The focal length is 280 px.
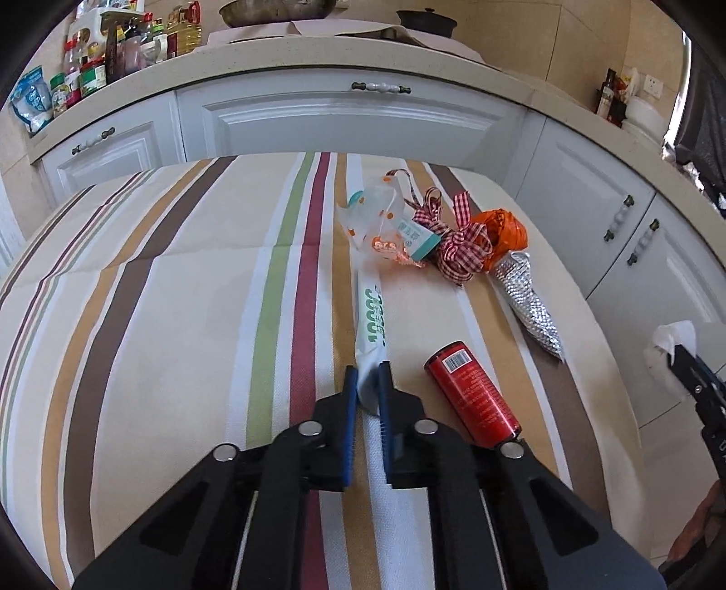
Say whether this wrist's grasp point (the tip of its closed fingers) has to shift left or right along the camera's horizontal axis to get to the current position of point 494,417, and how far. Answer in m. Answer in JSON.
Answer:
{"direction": "right", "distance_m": 0.054}

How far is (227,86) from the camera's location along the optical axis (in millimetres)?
333

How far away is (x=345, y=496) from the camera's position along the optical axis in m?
0.095

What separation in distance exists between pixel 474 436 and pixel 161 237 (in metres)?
0.267

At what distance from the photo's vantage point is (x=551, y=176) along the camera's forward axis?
20.63 inches

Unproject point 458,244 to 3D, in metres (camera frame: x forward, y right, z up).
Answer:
(0.170, 0.059, 0.039)

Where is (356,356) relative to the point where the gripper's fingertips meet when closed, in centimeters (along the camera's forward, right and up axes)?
(0.3, -0.5, 1.0)

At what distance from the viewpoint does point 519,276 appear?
0.169m

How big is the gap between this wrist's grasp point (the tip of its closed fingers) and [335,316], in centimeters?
4.1

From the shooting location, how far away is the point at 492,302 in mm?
175

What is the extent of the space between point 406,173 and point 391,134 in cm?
31.2

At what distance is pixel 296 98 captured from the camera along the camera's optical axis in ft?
1.321

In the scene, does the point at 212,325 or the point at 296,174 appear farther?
the point at 296,174

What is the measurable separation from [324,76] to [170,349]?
0.510 m

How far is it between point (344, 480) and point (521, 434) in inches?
4.02

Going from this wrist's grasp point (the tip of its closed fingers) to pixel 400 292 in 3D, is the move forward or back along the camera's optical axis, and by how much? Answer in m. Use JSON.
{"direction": "forward", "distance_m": 0.041}

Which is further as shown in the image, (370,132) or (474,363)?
(370,132)

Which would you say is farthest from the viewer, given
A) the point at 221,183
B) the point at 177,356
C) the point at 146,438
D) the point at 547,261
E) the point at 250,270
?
the point at 221,183

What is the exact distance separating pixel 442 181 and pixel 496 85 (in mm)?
428

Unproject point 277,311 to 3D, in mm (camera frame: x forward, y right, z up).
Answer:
(152, -51, -3)

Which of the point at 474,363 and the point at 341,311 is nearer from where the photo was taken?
the point at 474,363

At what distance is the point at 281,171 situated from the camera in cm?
27.5

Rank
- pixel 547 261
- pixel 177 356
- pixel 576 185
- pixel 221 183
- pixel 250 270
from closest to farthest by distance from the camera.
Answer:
pixel 177 356, pixel 250 270, pixel 547 261, pixel 221 183, pixel 576 185

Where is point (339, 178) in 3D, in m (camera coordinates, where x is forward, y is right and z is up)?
(0.271, -0.029, 0.134)

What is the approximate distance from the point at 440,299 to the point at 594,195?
569 mm

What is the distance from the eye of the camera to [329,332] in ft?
0.482

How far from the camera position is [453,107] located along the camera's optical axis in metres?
0.485
